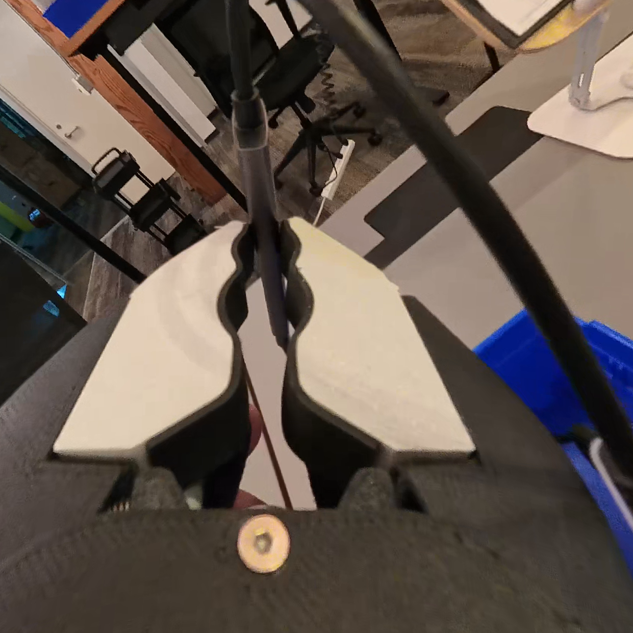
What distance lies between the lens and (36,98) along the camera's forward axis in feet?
9.817

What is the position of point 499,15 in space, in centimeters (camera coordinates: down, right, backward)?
(-27.4, 16.2, -35.9)

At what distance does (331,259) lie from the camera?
10.6 cm

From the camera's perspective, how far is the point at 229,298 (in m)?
0.094

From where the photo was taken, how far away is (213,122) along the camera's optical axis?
402.4cm

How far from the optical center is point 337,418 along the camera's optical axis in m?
0.071

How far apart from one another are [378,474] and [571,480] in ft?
0.091

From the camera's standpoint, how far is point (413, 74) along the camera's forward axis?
2245 millimetres

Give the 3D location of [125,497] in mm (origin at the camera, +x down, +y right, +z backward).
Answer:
(26, -29, -62)

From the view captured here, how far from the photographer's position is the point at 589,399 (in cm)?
6.9

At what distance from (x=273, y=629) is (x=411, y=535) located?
0.019m

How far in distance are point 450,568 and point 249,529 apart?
23mm

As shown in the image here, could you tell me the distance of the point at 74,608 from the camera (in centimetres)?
4.6

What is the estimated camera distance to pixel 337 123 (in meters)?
2.352

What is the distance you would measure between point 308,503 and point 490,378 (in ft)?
1.323

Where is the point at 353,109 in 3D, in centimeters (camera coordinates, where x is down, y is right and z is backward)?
(-120.4, 19.4, -226.2)
